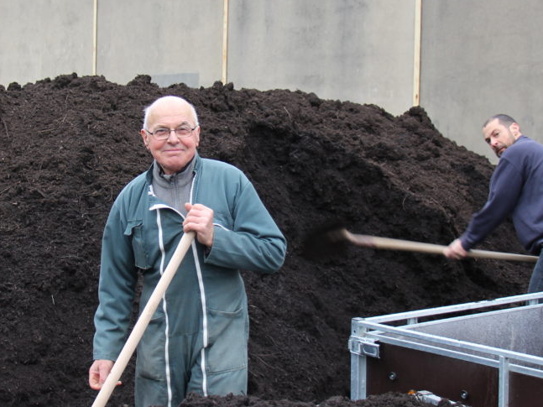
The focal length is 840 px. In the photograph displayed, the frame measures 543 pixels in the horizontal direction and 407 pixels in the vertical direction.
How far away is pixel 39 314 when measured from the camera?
474 centimetres

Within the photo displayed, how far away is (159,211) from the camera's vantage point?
3136 millimetres

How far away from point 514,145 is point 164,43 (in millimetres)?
9692

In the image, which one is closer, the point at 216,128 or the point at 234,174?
the point at 234,174

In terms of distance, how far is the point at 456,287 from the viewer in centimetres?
676

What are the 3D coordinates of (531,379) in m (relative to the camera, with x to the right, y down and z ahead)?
(0.87, 0.60, 2.95)

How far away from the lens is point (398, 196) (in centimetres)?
682

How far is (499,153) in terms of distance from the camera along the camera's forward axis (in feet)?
19.2

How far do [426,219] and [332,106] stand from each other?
1718 millimetres

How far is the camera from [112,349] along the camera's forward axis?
3.16 metres

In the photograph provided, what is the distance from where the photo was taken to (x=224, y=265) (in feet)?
9.91

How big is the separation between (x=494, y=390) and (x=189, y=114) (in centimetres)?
147

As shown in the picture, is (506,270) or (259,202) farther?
(506,270)

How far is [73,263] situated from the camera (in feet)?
16.3

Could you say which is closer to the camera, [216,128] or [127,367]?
[127,367]

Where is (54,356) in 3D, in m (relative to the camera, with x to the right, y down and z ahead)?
(-1.22, 0.86, 4.63)

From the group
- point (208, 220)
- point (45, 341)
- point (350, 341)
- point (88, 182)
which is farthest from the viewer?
point (88, 182)

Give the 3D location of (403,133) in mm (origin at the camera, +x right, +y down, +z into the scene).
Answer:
(1238, -660, 8141)

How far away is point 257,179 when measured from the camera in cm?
644

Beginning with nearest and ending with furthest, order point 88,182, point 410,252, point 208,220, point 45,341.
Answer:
point 208,220, point 45,341, point 88,182, point 410,252

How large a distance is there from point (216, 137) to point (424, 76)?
15.4 feet

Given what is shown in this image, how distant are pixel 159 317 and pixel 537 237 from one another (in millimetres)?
3137

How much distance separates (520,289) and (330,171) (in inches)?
70.6
